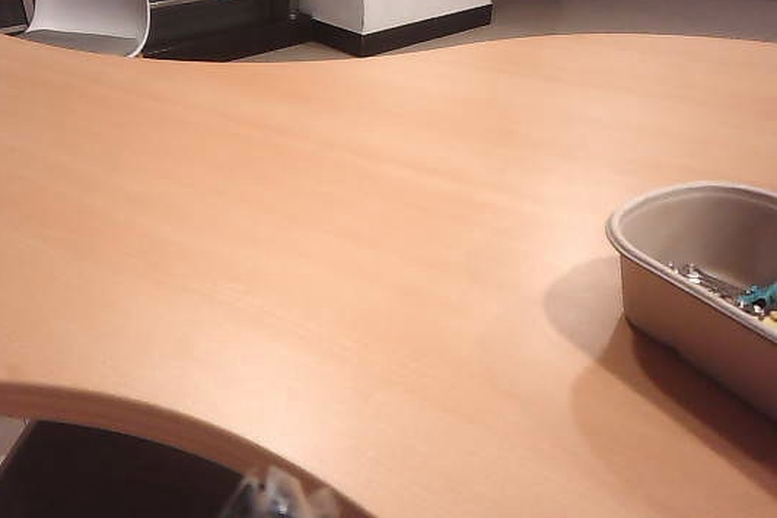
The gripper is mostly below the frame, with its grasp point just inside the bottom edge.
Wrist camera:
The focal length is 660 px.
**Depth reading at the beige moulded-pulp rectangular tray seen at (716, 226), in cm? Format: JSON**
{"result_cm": 35.9}

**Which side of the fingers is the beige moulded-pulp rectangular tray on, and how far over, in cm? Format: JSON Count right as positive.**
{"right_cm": 21.9}

